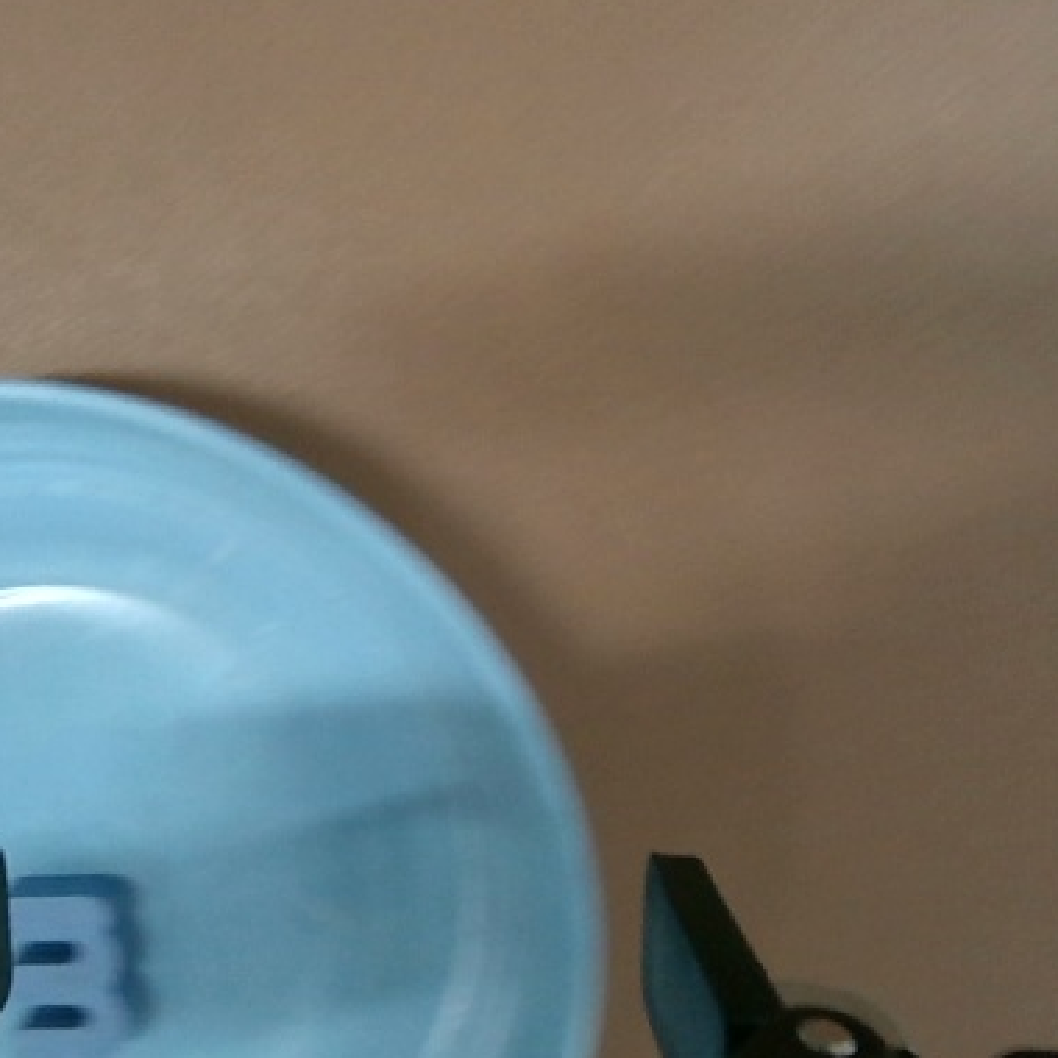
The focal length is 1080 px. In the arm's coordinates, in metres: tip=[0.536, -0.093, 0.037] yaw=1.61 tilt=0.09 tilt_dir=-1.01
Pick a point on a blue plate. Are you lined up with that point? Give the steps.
Blue plate: at (65, 627)
Spot straight below the gripper: (354, 806)
Gap right in the image ≈ -0.055 m
Gap up in the image ≈ 0.035 m
Image right, in the arm's axes = (cos(yaw), sin(yaw)) = (cos(1.61), sin(1.61)) = (-0.039, 0.999)
Image up, in the arm's axes = (-sin(yaw), cos(yaw)) = (-0.999, -0.039)
Move = gap right × image right + gap up × image up = -0.055 × (-0.039, 0.999) + 0.035 × (-0.999, -0.039) = (-0.033, -0.056) m
Goal = tip + move = (0.536, -0.093) + (-0.033, -0.056) = (0.503, -0.149) m
Length of the move = √((-0.033)² + (-0.056)²) = 0.065 m
Lined up (within 0.02 m)? 0.065 ≥ 0.02, so no
